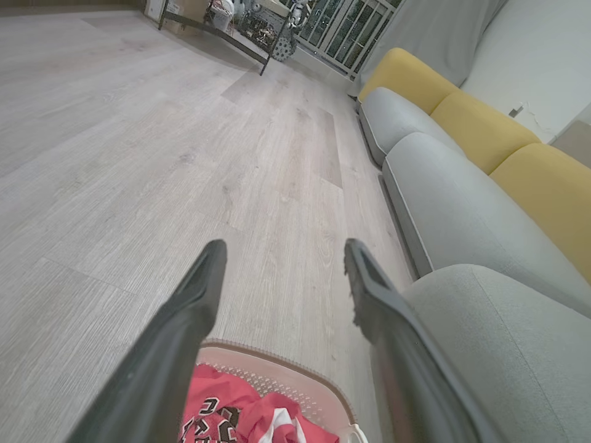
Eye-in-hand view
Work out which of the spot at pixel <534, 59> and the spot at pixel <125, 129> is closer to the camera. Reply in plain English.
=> The spot at pixel <125, 129> is in front.
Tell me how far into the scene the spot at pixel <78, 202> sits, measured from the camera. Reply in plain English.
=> Roughly 0.666 m.
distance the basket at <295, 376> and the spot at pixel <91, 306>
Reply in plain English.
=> Around 0.380 m.
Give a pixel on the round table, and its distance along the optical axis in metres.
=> I can't answer that: there isn't a round table in the photo.
